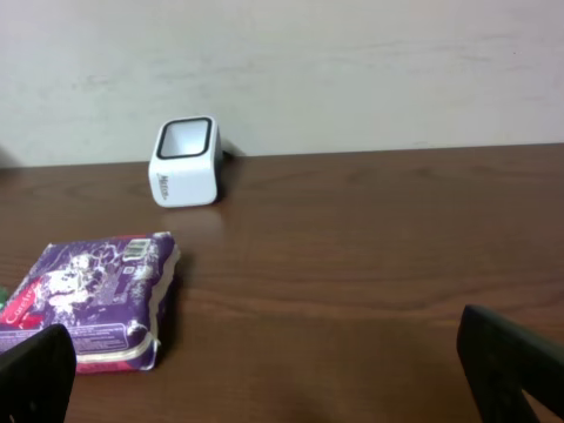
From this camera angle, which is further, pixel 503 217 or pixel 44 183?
pixel 44 183

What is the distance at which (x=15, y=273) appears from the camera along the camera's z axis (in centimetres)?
41.5

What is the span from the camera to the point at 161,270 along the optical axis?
12.87 inches

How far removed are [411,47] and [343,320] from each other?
389 millimetres

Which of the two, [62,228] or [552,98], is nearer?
[62,228]

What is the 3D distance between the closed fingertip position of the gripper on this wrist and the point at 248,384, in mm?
203

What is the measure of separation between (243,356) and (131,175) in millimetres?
430

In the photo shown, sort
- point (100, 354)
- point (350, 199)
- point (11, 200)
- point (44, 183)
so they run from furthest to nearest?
point (44, 183)
point (11, 200)
point (350, 199)
point (100, 354)

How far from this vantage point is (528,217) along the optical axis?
16.38 inches

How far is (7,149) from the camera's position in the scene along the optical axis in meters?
0.691

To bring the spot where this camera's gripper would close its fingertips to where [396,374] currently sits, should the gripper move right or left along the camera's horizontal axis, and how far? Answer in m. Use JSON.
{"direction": "right", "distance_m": 0.087}

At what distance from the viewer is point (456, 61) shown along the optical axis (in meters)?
0.523

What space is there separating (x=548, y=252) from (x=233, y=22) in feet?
1.525

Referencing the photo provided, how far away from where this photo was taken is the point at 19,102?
0.635 metres

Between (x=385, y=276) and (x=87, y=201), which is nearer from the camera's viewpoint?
(x=385, y=276)

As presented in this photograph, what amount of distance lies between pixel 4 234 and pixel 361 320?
18.90 inches

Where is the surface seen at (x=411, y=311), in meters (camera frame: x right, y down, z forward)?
(0.106, 0.082, 0.320)

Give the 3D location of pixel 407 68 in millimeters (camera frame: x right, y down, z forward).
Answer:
(171, -196, 534)

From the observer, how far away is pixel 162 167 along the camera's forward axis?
481 mm

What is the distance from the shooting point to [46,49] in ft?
1.901

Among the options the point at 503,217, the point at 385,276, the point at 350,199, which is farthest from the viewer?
the point at 350,199

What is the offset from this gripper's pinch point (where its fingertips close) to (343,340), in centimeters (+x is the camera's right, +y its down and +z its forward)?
(5.5, 6.6, 20.8)

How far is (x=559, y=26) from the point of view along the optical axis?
489mm

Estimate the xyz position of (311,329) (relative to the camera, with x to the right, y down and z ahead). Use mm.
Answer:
(24, 96, 314)

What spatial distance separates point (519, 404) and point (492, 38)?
0.541 metres

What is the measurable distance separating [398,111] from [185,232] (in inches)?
13.87

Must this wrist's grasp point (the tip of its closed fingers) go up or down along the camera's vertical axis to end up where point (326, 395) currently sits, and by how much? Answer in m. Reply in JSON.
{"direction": "down", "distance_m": 0.092}
